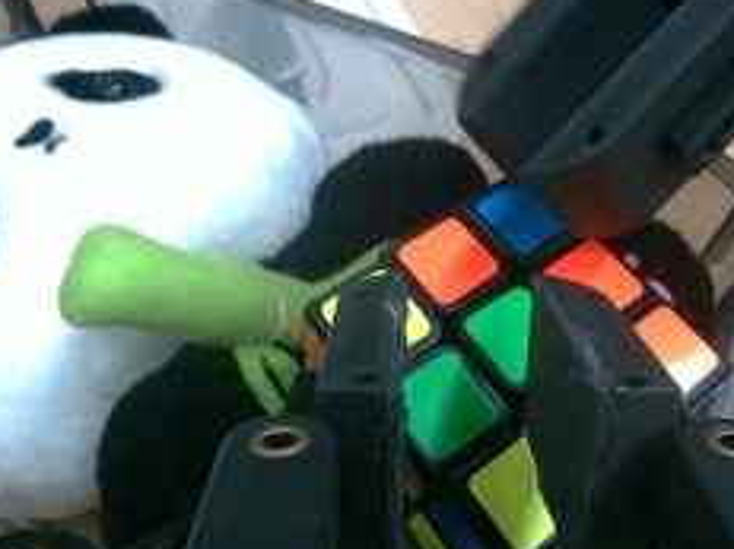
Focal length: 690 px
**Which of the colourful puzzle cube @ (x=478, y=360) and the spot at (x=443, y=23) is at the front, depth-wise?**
the colourful puzzle cube @ (x=478, y=360)

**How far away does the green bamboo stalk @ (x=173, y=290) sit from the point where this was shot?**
12.9 cm

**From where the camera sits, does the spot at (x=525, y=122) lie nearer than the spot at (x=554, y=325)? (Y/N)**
N

